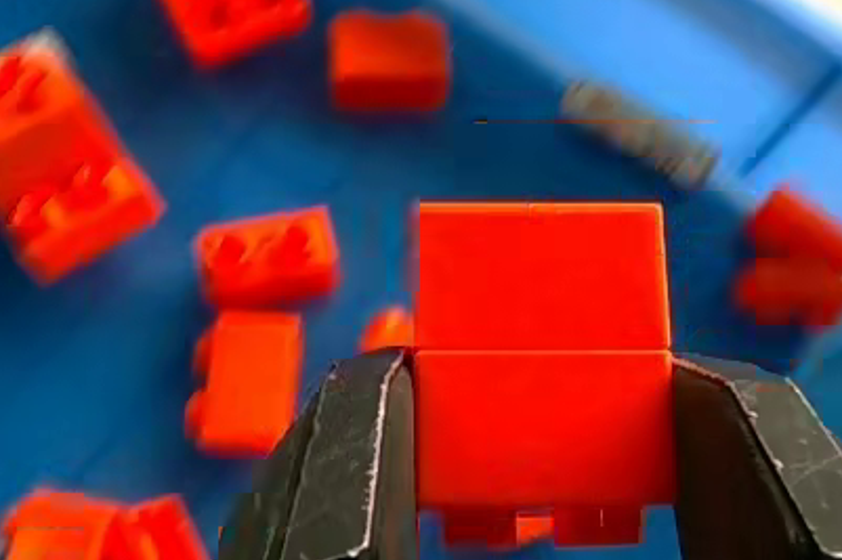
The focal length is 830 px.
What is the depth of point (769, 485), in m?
0.07
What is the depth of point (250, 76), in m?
0.22
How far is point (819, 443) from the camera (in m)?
0.07
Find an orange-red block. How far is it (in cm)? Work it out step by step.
Pixel: (242, 412)
Edge pixels: (233, 455), (258, 313)
Size in the image = √((258 - 233)² + (455 - 313)²) = 144 px
Physical size ≈ 3.1 cm
Depth = focal length · physical size / size in the image = 830 · 3.1 / 144 = 17.9 cm
